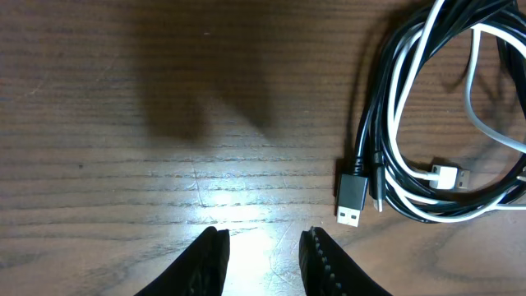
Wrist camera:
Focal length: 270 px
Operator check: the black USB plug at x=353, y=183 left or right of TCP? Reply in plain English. Relative to my fingers, the black USB plug at x=353, y=183 is on my right.
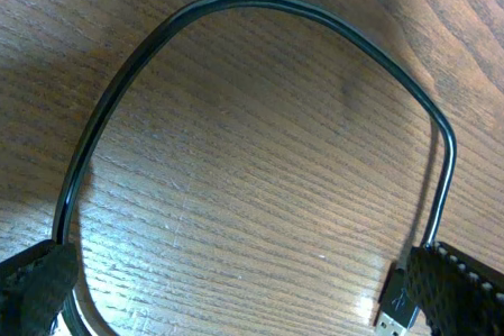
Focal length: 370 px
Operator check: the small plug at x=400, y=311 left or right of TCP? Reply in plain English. Relative to my fingers, the small plug at x=400, y=311 is on my right.
